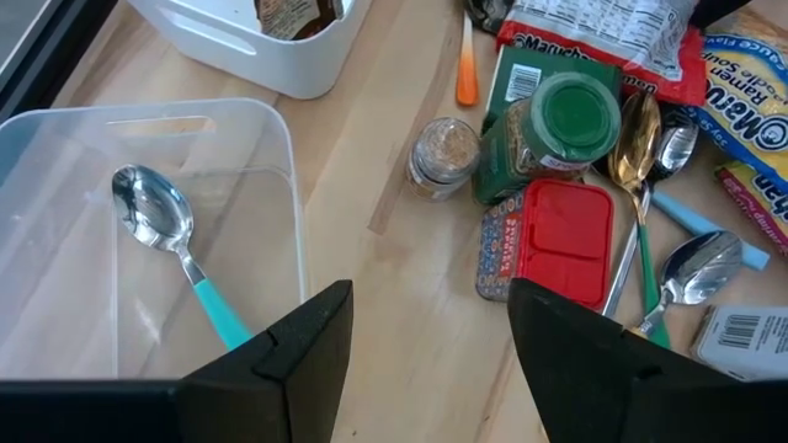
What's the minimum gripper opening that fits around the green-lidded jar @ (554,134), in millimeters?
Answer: 45 mm
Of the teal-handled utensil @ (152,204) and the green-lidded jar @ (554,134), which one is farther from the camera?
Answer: The teal-handled utensil
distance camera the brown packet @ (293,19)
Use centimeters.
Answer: 22.7 cm
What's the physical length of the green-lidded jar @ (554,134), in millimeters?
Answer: 96 mm
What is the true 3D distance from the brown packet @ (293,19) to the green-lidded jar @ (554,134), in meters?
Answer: 0.159 m
